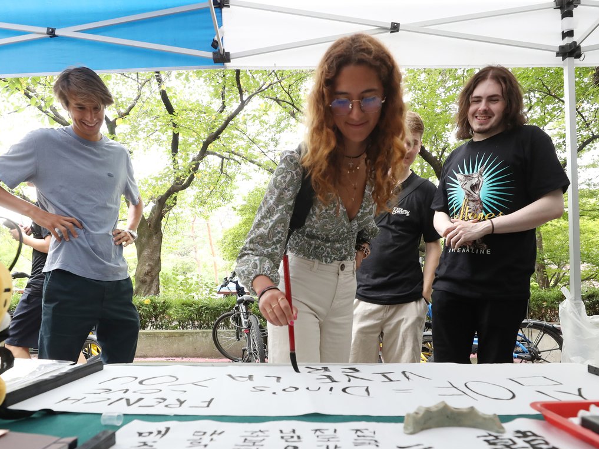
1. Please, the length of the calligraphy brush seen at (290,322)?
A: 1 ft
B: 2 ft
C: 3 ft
A: 1 ft
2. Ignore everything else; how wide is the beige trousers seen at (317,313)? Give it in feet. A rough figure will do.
1 ft
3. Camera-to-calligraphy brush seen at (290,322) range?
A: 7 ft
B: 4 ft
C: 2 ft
B: 4 ft
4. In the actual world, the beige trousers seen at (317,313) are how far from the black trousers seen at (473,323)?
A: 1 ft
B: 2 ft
B: 2 ft
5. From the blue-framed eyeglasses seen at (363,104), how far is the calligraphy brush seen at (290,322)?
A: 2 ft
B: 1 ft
A: 2 ft
